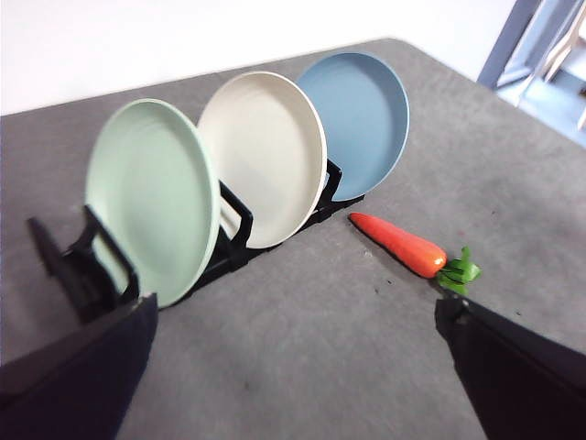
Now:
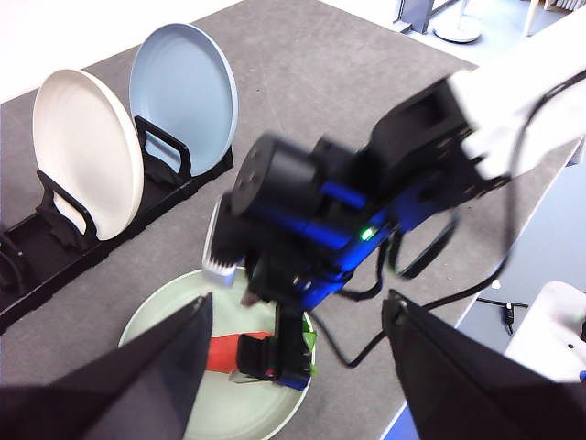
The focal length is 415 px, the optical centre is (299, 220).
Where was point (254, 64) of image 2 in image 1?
hidden
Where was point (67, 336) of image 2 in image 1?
[204, 339]
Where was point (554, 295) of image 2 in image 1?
out of view
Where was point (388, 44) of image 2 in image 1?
[504, 112]
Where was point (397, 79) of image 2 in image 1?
[516, 147]
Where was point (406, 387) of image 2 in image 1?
on the gripper
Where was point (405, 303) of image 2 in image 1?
on the gripper
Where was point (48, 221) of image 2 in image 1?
hidden
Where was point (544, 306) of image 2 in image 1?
out of view
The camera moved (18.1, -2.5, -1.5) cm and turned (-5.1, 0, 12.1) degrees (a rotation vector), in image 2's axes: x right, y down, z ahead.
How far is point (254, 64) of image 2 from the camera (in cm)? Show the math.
Match in image 1: hidden, so can't triangulate
Estimated depth ~ 81.0 cm
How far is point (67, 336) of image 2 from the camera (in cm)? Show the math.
Match in image 1: (204, 339)
Lens distortion: small
Corrected for the turn = (204, 339) rotated by (5.1, 0, -12.1) degrees = (229, 317)
Shift in x = 229 - 67 = 162 px
Pixels from centre = 229 - 299 = -70 px
Depth = (focal length * move right - pixels from centre * move ahead) / shift = (415 * 18.1 - (-70) * (-1.5)) / 162 = (7511.5 - 105) / 162 = 7406.5 / 162 = 45.7 cm
